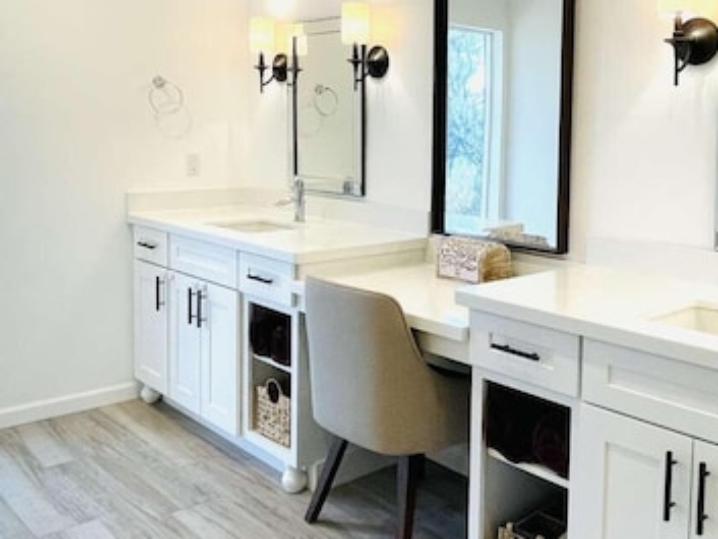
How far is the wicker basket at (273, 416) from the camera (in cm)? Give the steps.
Opposite edges: (272, 376), (272, 442)
Physical span ≈ 25.3 cm
Span in pixels = 442 - 376 = 66 px
Focal length ≈ 750 px
Depth = focal length × physical span / span in pixels = 750 × 25.3 / 66 = 287.5 cm
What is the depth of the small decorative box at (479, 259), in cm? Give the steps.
Opposite edges: (435, 255), (513, 266)
Physical span ≈ 27.5 cm
Span in pixels = √((513 - 435)² + (266 - 255)²) = 79 px
Depth = focal length × physical span / span in pixels = 750 × 27.5 / 79 = 261.1 cm
